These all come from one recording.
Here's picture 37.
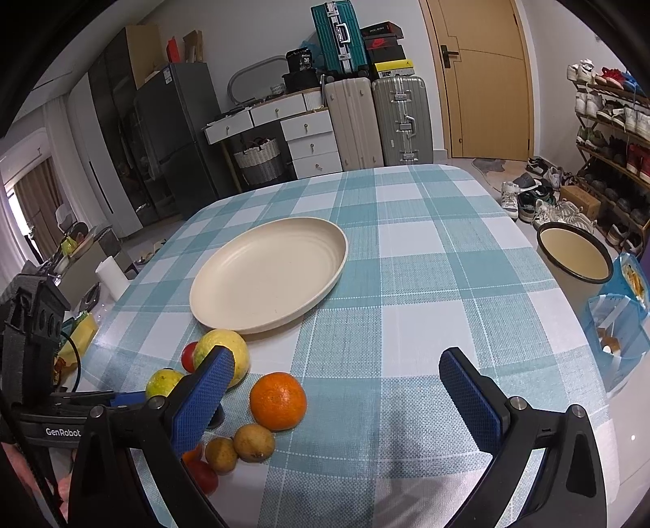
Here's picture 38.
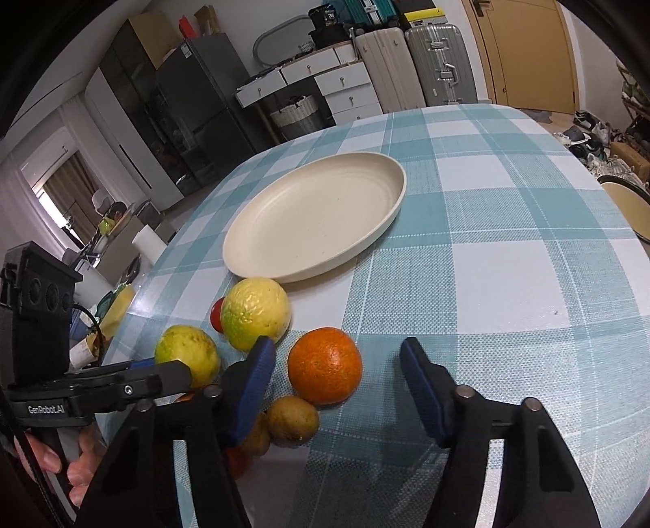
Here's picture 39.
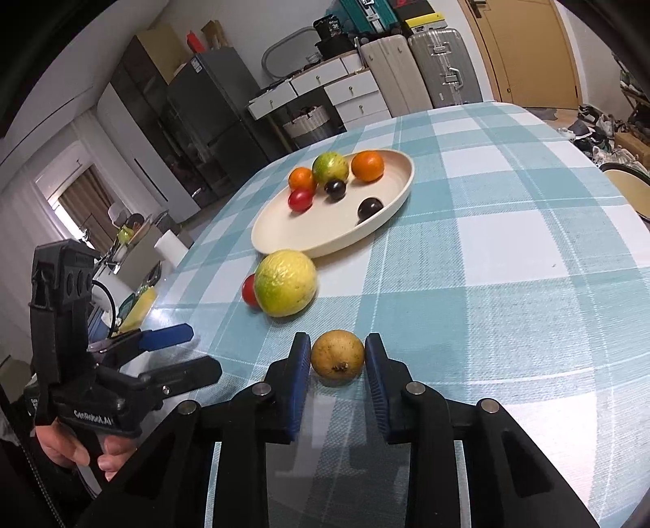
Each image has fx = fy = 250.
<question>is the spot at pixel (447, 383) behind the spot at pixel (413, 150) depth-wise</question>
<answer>no</answer>
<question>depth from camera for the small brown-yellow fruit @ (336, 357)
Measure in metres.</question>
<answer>0.12 m</answer>
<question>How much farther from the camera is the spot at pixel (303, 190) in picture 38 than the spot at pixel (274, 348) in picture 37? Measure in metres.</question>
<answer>0.08 m</answer>
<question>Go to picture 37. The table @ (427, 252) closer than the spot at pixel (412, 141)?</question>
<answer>yes</answer>
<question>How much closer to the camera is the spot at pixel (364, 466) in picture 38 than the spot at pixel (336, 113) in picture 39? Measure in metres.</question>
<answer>1.58 m</answer>
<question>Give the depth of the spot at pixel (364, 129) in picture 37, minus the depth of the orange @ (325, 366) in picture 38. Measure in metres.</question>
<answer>1.42 m</answer>
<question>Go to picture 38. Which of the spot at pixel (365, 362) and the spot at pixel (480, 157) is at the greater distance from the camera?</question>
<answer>the spot at pixel (480, 157)</answer>
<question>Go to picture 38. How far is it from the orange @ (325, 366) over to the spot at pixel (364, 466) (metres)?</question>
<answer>0.06 m</answer>
